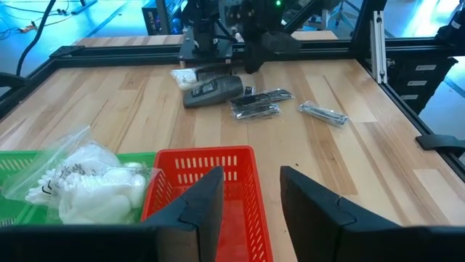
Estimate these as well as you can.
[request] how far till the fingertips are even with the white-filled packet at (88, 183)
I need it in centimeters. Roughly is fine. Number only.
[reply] 9
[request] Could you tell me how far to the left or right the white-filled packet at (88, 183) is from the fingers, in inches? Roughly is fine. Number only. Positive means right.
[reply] -6
